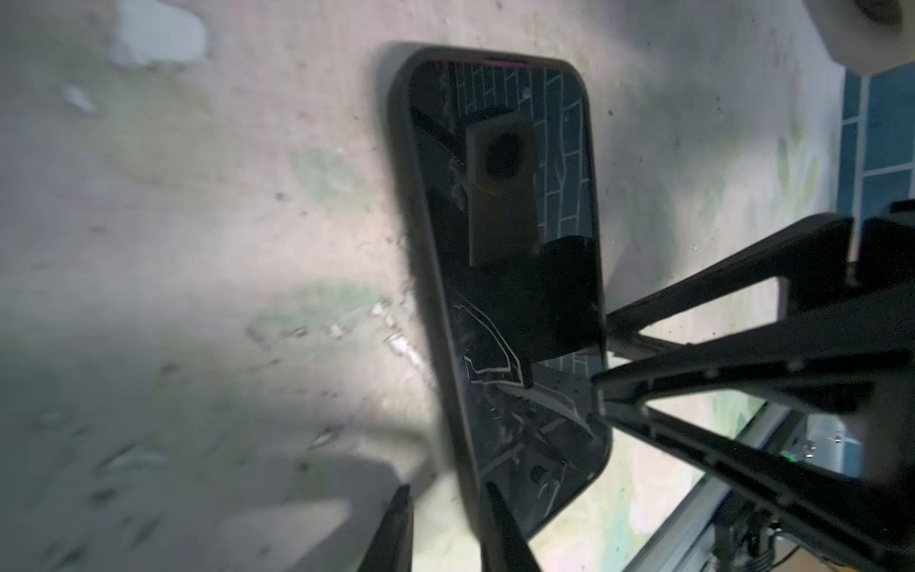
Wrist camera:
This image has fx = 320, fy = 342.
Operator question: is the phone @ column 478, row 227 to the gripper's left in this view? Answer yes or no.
No
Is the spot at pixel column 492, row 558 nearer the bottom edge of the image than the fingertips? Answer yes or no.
Yes
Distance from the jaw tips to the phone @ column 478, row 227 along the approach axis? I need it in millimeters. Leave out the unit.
34
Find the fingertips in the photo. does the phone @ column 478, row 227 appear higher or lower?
Higher
